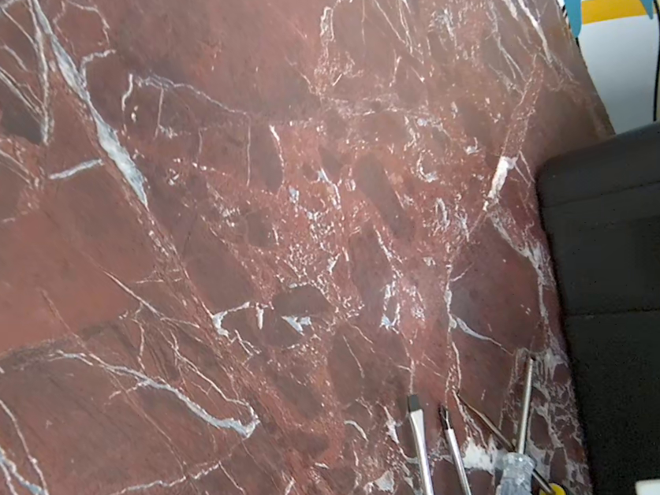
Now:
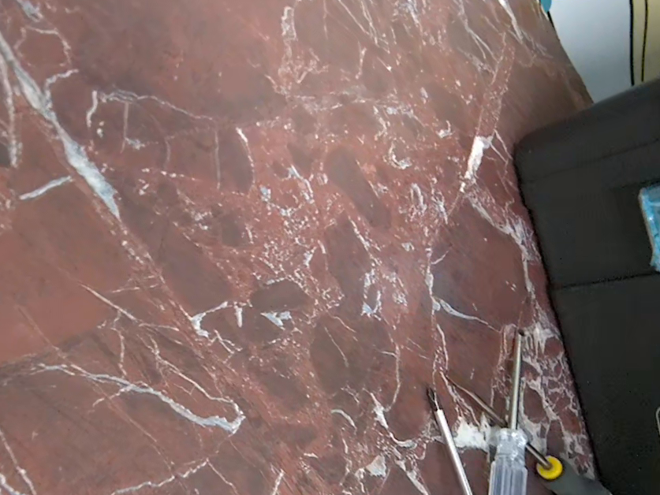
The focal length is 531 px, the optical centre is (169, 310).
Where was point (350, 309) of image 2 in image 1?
[369, 320]
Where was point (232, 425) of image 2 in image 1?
[246, 428]
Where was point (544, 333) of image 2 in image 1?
[554, 359]
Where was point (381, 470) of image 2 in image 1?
[389, 485]
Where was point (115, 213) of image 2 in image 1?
[144, 201]
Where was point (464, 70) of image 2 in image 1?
[494, 88]
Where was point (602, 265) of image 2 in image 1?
[618, 295]
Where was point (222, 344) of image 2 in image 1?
[242, 345]
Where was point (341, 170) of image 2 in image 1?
[369, 178]
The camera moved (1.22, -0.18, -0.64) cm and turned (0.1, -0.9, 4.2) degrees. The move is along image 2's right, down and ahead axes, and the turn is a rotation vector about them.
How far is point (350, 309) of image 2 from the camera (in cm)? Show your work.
In image 1: (369, 320)
Lens distortion: small
Without the rotation = (369, 320) rotated by (-0.1, 0.9, -4.2) degrees = (379, 306)
Parallax in x = 379 - 350 = 29 px
Pixels from centre = 379 - 169 = 210 px
Depth = (focal length · move right - pixels from centre · move ahead) / parallax = (531 · 1.22 - 210 · (-0.64)) / 29 = (647.82 - (-134.4)) / 29 = 782.22 / 29 = 27.0 cm
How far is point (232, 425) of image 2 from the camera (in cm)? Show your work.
In image 1: (246, 428)
Lens distortion: small, but non-square pixels can throw off triangulation
Estimated depth ≈ 23.0 cm
